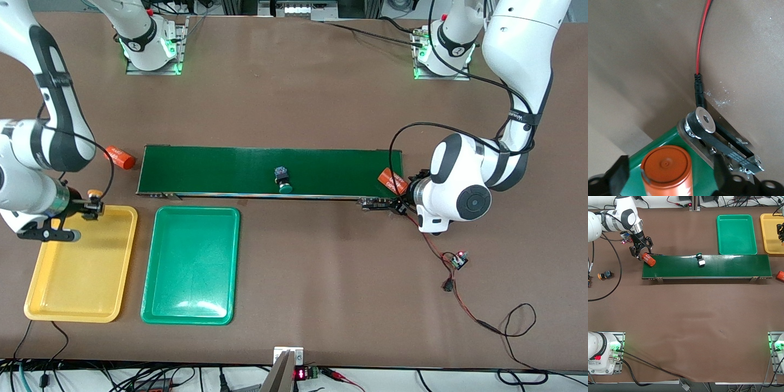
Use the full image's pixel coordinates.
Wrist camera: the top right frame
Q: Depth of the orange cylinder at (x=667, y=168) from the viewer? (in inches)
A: 5.9 inches
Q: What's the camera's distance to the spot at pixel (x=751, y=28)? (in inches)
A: 6.4 inches
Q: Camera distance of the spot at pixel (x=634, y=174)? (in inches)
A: 7.6 inches
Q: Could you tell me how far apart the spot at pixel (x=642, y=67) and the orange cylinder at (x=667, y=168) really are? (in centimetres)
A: 12.6 centimetres
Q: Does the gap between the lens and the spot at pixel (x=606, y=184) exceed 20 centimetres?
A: no
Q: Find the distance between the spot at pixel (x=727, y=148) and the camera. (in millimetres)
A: 161 millimetres
